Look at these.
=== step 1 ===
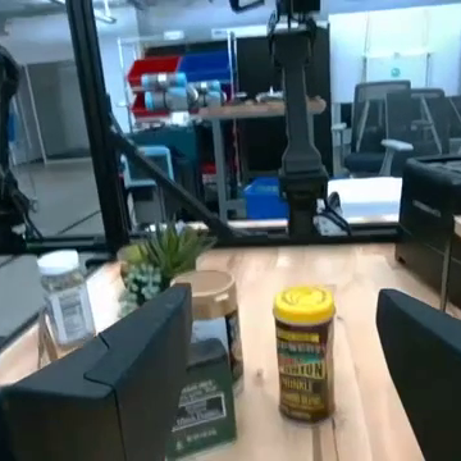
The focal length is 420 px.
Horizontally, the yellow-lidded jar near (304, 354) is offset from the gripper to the right.
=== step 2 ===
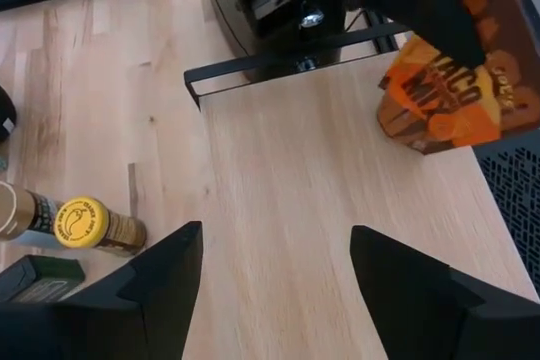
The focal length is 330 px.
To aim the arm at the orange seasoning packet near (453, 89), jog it 0.098 metres right and 0.042 metres up.
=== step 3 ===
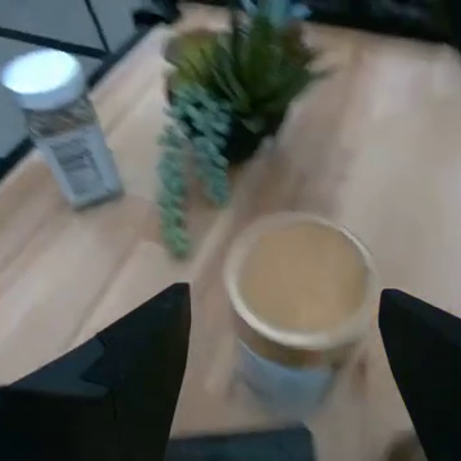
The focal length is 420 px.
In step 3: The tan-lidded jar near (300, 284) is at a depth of 0.158 metres.
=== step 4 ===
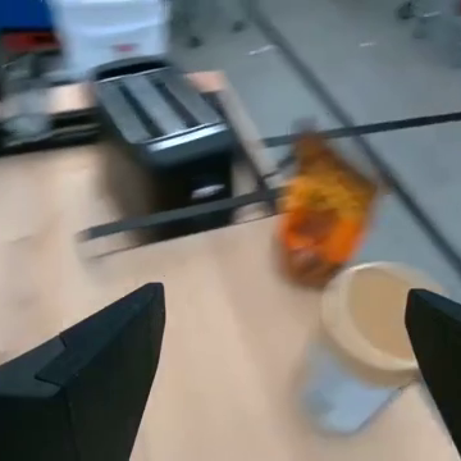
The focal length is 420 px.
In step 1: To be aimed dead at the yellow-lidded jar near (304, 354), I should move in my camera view down.
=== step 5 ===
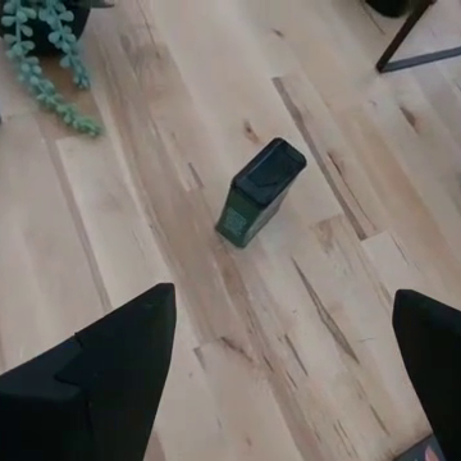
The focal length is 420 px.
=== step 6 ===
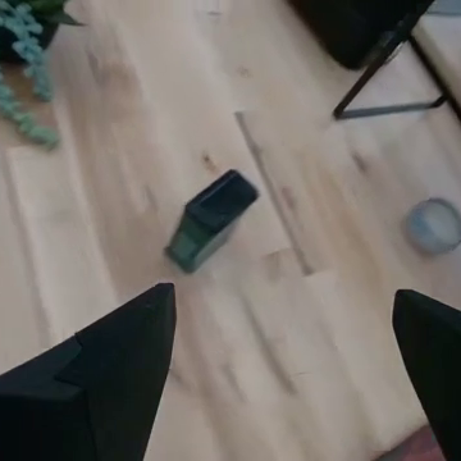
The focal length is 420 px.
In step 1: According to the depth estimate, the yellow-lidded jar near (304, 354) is 0.327 metres from the camera.
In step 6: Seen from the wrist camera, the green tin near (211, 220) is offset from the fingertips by 0.037 metres left.
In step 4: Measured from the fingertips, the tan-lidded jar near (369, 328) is 0.103 metres away.
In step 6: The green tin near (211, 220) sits 0.289 metres from the camera.
